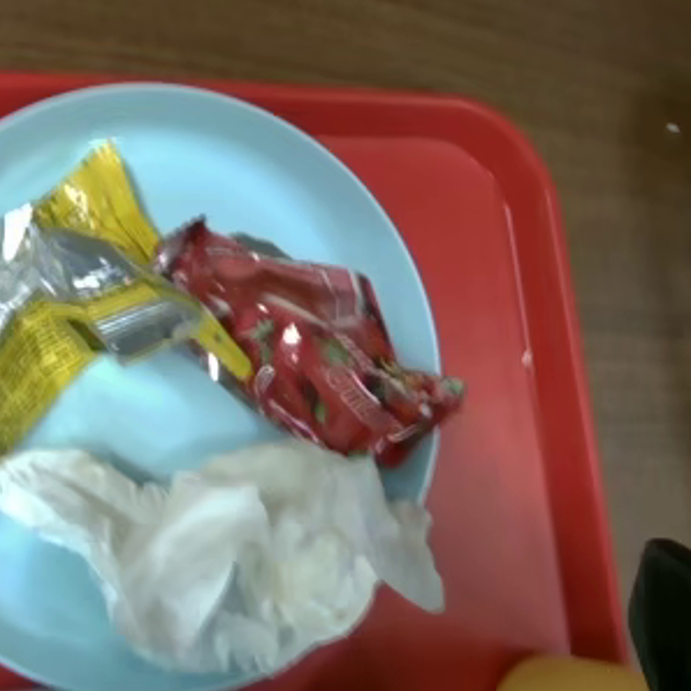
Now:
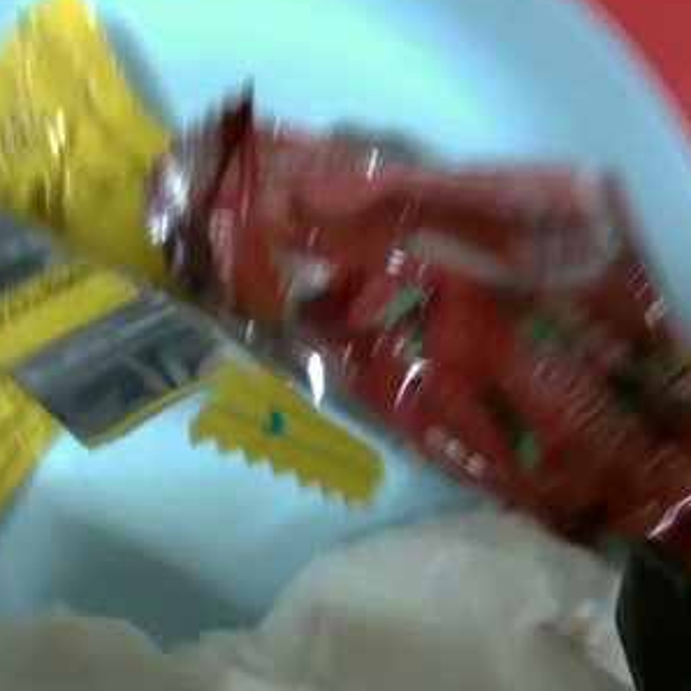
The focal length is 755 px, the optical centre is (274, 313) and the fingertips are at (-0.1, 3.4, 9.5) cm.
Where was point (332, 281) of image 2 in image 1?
[229, 313]
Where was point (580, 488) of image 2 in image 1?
[344, 433]
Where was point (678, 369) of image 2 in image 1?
[394, 375]
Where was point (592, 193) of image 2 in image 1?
[355, 282]
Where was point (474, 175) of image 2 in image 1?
[302, 268]
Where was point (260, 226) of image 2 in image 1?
[200, 279]
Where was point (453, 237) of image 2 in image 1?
[290, 297]
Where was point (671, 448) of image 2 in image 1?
[389, 415]
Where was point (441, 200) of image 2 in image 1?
[286, 278]
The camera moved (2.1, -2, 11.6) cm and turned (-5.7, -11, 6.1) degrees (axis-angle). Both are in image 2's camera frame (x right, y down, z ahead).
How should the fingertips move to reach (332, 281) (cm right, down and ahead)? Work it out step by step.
Match in image 1: (229, 313)
Lens distortion: small
Corrected for the turn = (229, 313) rotated by (5.7, 11, -6.1) degrees = (371, 234)
Disparity in y = 234 - 281 = -47 px
Pixels from centre = 234 - 313 = -79 px
Depth = (focal length × move down - pixels from centre × move ahead) / disparity = (755 × (-2) - (-79) × 11.6) / (-47) = (-1510 - (-916.4)) / (-47) = -593.6 / (-47) = 12.6 cm
Right of the camera = (x - centre x) × depth / focal length = (332 - 274) × 12.6 / 755 = 1.0 cm
Down from the camera = (y - centre y) × depth / focal length = (281 - 313) × 12.6 / 755 = -0.5 cm
From the fingertips = (right, down, depth) - fingertips = (1.0, -0.5, 12.6) - (-0.1, 3.4, 9.5) = (1.1, -3.9, 3.1) cm
Between the fingers? no
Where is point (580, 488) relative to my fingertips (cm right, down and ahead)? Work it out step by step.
Match in image 1: (344, 433)
Lens distortion: small
Corrected for the turn = (344, 433) rotated by (5.7, 11, -6.1) degrees = (502, 344)
Disparity in y = 344 - 488 = -144 px
Pixels from centre = 344 - 313 = 31 px
Depth = (focal length × move down - pixels from centre × move ahead) / disparity = (755 × (-2) - 31 × 11.6) / (-144) = (-1510 - 359.6) / (-144) = -1869.6 / (-144) = 13.0 cm
Right of the camera = (x - centre x) × depth / focal length = (580 - 274) × 13.0 / 755 = 5.3 cm
Down from the camera = (y - centre y) × depth / focal length = (488 - 313) × 13.0 / 755 = 3.0 cm
From the fingertips = (right, down, depth) - fingertips = (5.3, 3.0, 13.0) - (-0.1, 3.4, 9.5) = (5.4, -0.4, 3.5) cm
Between the fingers? no
